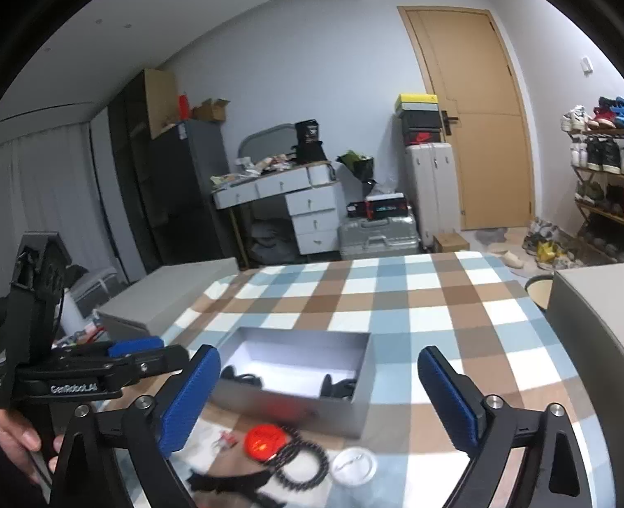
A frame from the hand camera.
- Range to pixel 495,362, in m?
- 0.226 m
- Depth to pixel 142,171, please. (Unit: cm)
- 208.4 cm
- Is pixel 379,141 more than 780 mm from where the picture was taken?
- yes
